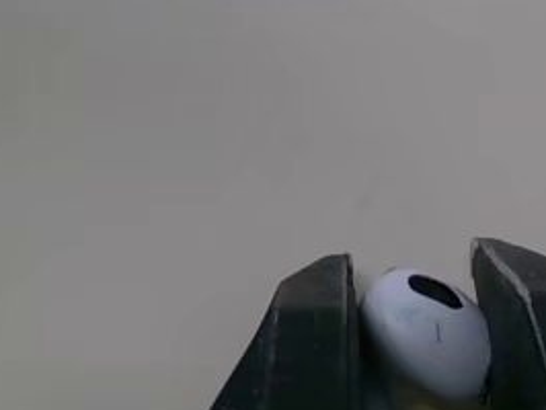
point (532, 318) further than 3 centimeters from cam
yes
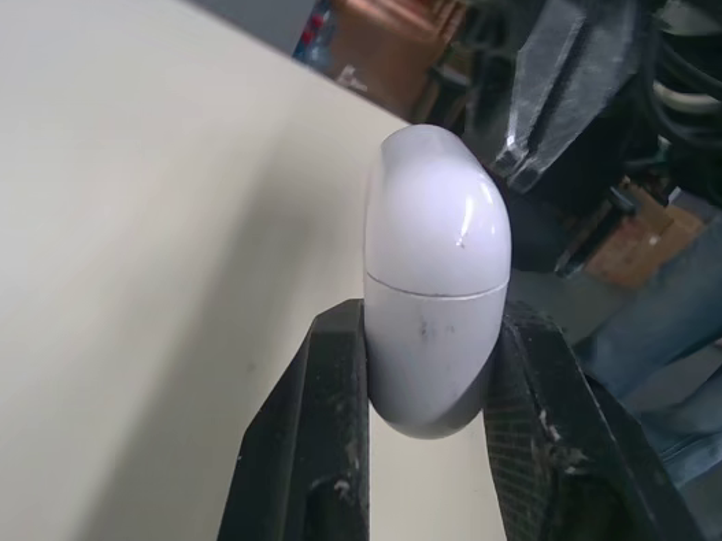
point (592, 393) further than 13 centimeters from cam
no
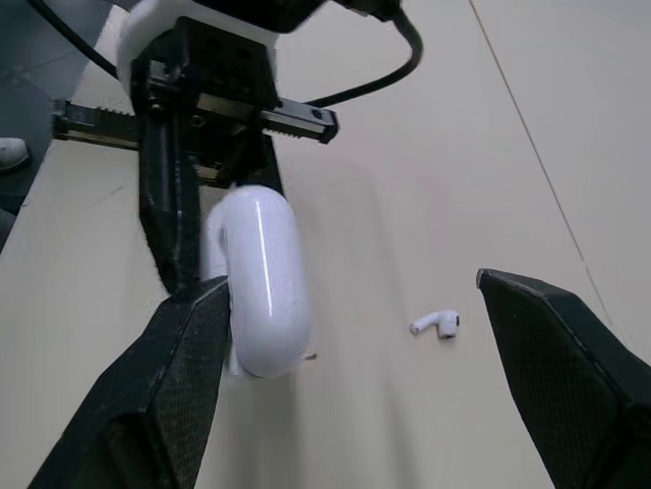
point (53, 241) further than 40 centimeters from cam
no
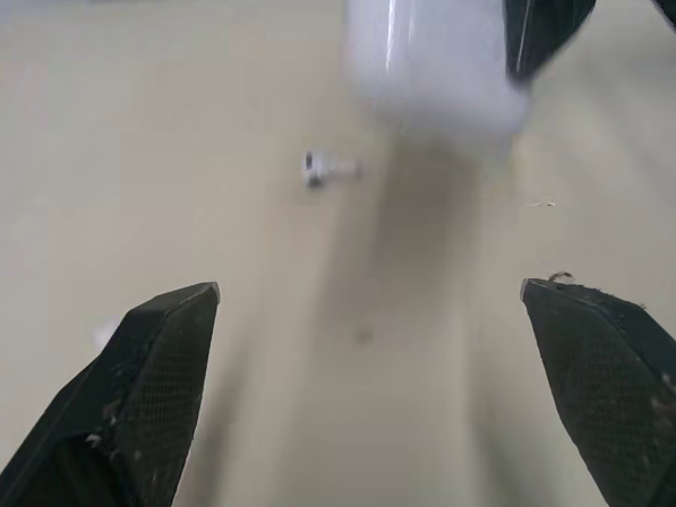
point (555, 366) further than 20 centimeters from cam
no
